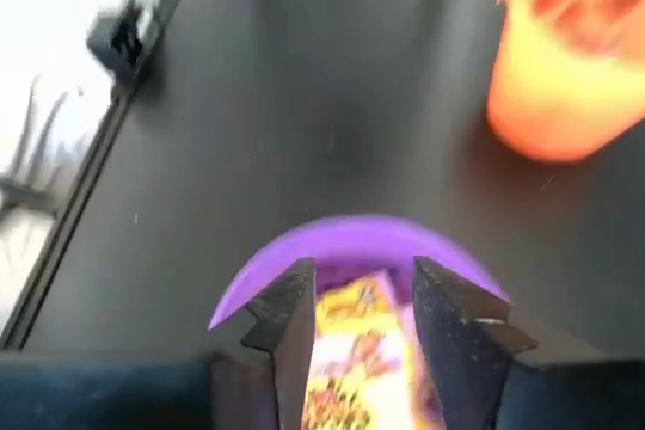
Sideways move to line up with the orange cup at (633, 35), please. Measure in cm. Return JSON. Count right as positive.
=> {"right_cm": 23.7}
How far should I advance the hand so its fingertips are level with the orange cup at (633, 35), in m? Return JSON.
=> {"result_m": 0.246}
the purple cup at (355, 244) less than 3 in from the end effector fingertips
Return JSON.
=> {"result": false}
